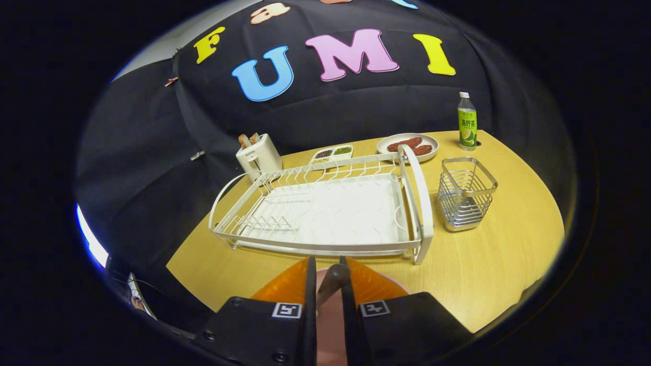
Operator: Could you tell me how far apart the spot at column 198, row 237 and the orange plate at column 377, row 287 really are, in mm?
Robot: 600 millimeters
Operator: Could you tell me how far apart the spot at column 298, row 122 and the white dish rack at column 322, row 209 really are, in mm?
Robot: 521 millimeters
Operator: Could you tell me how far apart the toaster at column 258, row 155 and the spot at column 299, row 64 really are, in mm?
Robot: 482 millimeters
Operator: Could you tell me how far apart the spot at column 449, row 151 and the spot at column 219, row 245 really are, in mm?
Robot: 735 millimeters
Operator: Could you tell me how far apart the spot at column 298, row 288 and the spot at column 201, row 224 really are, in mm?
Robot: 639 millimeters
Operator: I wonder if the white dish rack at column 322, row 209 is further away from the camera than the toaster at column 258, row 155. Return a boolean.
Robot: false
